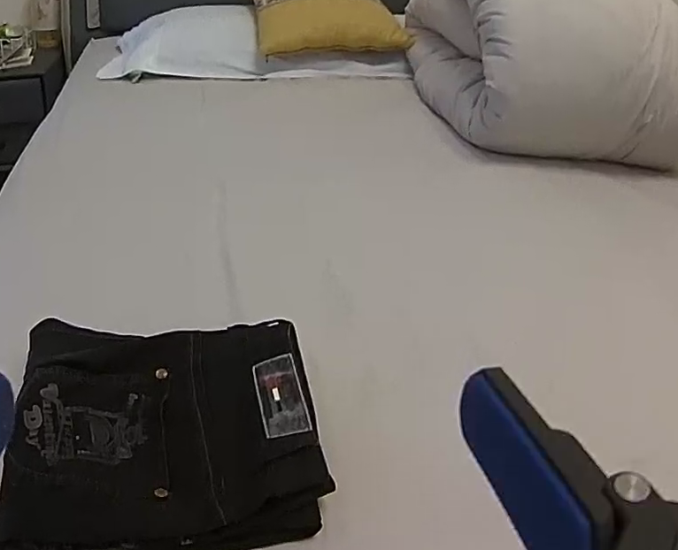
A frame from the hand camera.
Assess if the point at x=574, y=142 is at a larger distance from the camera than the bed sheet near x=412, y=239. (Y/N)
Y.
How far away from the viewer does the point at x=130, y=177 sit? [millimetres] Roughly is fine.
The point at x=130, y=177 appears at a camera distance of 785 mm.
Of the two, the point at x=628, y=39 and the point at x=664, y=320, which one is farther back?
In this photo, of the point at x=628, y=39 and the point at x=664, y=320, the more distant one is the point at x=628, y=39.
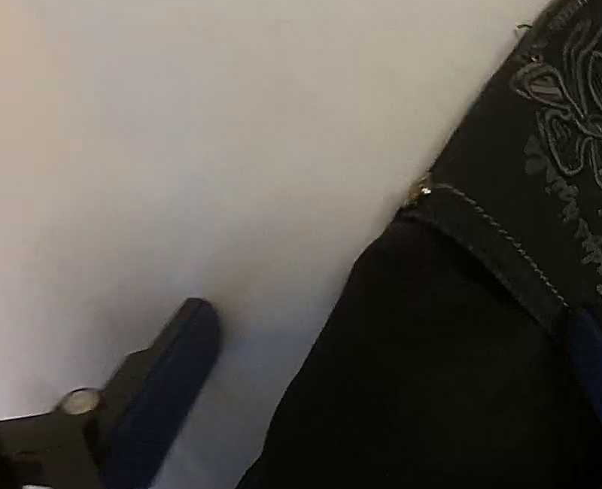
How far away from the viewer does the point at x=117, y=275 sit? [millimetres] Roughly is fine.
The point at x=117, y=275 appears at a camera distance of 160 mm.
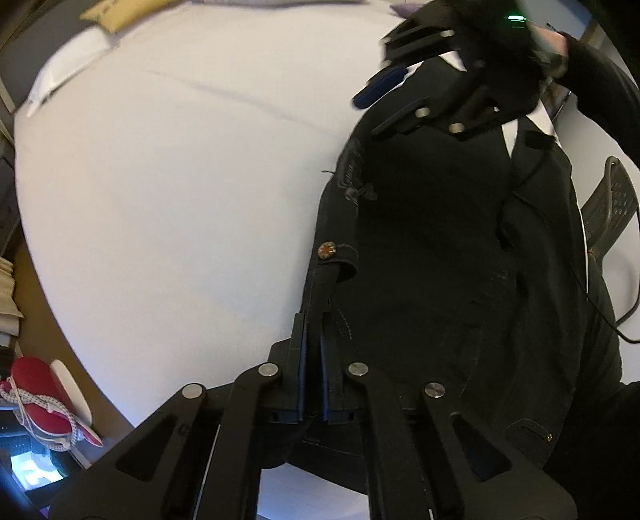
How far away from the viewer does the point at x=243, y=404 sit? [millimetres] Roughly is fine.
The point at x=243, y=404 appears at a camera distance of 55 mm.
